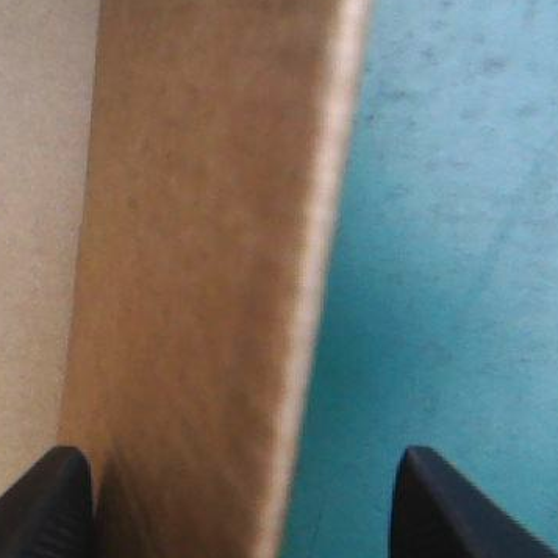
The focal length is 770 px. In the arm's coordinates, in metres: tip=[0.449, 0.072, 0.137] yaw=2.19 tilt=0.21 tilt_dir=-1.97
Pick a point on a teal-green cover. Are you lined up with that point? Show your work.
Teal-green cover: at (511, 272)
Where the gripper would land: (237, 502)
Gap right in the picture ≈ 0.053 m
Gap up in the picture ≈ 0.031 m
Picture right, in the arm's axes = (cos(yaw), sin(yaw)) = (cos(2.19), sin(2.19)) = (-0.580, 0.814)
Picture up, in the arm's axes = (-sin(yaw), cos(yaw)) = (-0.814, -0.580)
Move = gap right × picture right + gap up × picture up = 0.053 × (-0.580, 0.814) + 0.031 × (-0.814, -0.580) = (-0.056, 0.025) m
Target = tip + move = (0.449, 0.072) + (-0.056, 0.025) = (0.393, 0.097) m
Length of the move = √((-0.056)² + 0.025²) = 0.061 m
Lined up (within 0.02 m)? 0.061 ≥ 0.02, so no
